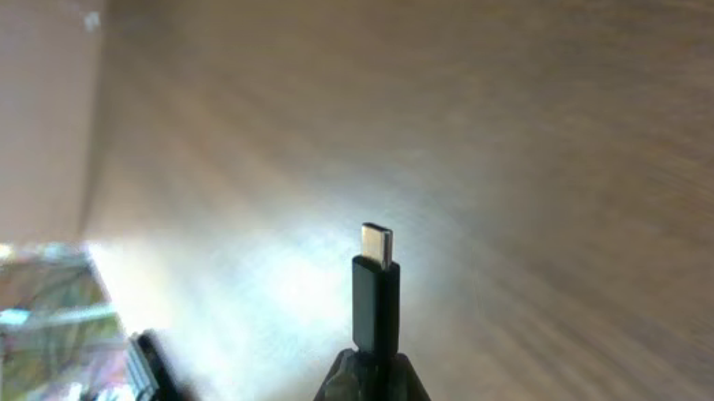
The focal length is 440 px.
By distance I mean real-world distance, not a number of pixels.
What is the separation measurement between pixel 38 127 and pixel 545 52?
80.4cm

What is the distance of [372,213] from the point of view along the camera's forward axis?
0.29m

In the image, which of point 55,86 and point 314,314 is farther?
point 55,86

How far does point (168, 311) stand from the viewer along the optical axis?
0.54m

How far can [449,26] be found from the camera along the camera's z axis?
246 mm

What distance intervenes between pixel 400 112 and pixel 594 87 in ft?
0.37

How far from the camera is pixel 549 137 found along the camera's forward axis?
8.04 inches

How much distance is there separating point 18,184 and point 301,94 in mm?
661

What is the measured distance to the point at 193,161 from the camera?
19.14 inches

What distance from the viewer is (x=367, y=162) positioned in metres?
0.29

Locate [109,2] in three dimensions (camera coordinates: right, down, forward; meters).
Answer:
(-0.381, -0.307, 0.709)

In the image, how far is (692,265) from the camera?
16.2 cm

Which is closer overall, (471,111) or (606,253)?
(606,253)

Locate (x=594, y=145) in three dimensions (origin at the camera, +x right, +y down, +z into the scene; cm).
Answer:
(10.5, -2.4, 18.9)

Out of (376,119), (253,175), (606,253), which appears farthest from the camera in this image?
(253,175)

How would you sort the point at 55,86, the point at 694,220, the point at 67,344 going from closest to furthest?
the point at 694,220
the point at 55,86
the point at 67,344

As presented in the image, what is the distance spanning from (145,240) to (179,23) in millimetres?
276

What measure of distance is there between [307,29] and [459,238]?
0.20 m

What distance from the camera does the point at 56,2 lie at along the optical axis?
0.68 m

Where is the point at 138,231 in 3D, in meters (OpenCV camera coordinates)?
(-0.294, 0.042, 0.612)

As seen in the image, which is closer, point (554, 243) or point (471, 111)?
point (554, 243)

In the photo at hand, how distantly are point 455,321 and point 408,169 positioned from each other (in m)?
0.09

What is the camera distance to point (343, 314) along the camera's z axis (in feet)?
1.01
